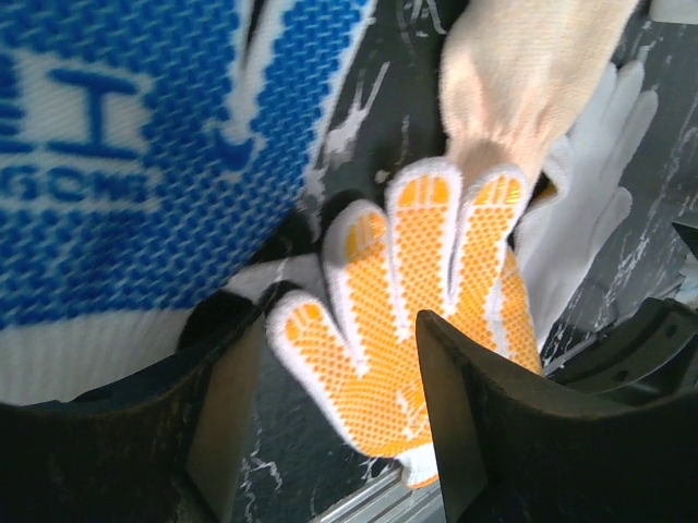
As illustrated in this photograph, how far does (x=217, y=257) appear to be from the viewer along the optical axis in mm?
115

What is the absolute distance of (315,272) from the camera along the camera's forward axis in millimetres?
161

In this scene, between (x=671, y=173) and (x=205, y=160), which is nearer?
(x=205, y=160)

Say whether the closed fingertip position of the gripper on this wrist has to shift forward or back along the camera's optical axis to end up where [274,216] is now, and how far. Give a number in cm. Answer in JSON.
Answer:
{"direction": "back", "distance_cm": 2.5}

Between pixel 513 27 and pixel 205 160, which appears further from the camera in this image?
pixel 513 27

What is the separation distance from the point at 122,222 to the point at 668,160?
43.4cm

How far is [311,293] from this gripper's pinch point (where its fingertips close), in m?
0.019

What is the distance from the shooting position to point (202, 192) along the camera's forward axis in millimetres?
111

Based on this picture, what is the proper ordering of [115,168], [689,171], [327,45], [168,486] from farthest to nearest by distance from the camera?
[689,171]
[327,45]
[115,168]
[168,486]

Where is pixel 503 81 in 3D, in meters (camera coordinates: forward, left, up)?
(0.157, -0.060, 0.068)

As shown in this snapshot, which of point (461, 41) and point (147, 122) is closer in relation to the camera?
point (147, 122)

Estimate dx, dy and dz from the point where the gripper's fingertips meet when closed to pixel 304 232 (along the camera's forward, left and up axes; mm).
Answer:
(0, 12, 30)

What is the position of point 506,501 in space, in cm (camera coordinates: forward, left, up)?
(7.0, -2.7, -3.9)

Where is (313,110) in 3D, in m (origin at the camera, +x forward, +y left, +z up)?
(0.126, 0.008, 0.046)

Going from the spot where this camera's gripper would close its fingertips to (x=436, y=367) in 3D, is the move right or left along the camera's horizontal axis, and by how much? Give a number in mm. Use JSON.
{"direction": "right", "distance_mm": 27}

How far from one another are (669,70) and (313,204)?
294mm

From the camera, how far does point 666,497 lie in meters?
0.039

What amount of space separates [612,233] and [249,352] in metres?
0.346

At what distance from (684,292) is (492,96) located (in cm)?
70.4

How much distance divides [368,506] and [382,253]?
198 mm

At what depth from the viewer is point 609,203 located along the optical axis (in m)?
0.299

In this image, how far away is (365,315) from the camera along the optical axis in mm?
177

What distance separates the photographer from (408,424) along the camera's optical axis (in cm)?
23.0

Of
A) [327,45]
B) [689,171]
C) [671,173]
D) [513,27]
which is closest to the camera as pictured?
[327,45]

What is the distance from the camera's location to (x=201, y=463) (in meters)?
0.087

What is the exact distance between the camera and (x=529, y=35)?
5.79 inches
